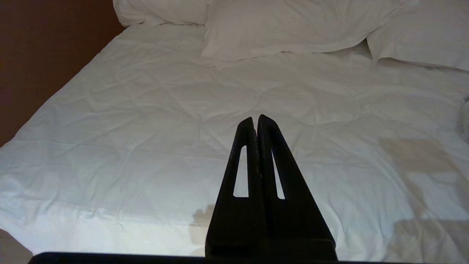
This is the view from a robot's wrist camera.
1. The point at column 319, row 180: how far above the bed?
Roughly 0.0cm
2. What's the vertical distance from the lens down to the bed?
Roughly 43.1cm
